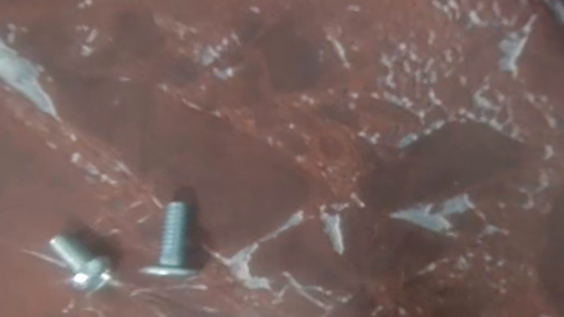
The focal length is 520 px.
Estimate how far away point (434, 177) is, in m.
0.110
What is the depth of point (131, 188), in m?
0.116
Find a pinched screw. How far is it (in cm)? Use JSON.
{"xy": [87, 264], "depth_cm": 11.5}
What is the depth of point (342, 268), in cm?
11.4
